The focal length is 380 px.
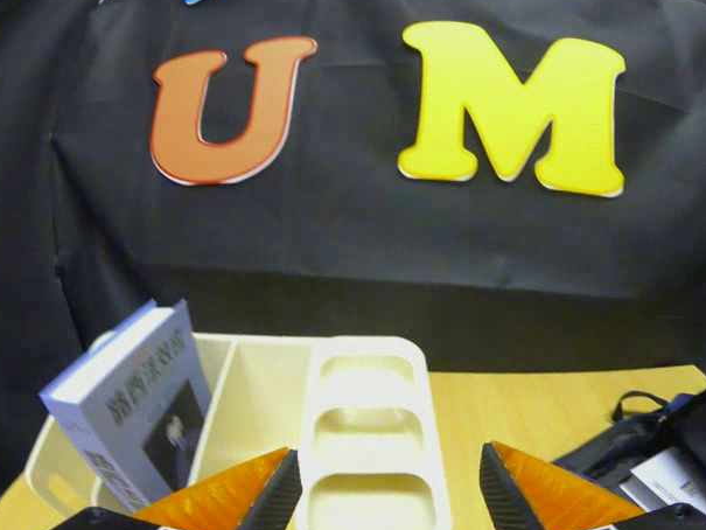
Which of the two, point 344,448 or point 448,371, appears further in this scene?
point 448,371

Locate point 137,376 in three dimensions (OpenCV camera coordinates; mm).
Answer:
(-149, 80, 209)

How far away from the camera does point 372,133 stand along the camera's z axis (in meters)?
0.523

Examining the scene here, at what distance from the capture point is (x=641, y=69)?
377 millimetres

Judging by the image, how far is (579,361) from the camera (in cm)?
54.4

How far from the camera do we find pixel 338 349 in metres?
0.333

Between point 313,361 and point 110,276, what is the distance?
1.887 feet

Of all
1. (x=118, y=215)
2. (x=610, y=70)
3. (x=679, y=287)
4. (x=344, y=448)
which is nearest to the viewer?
(x=344, y=448)

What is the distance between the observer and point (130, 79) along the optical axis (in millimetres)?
529

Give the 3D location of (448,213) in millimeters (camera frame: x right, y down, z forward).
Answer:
(139, -89, 527)

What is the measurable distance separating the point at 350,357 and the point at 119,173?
0.584 meters

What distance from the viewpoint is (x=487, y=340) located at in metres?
0.558

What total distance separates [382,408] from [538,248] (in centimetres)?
38.5

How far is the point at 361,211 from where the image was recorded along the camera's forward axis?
550mm

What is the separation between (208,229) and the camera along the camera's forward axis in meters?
0.590

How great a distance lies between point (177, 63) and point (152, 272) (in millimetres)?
442

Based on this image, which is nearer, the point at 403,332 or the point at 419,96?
the point at 419,96

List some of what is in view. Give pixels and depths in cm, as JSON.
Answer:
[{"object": "cream bookshelf", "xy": [371, 455], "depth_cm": 23.3}, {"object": "white book", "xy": [675, 479], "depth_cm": 21.8}]
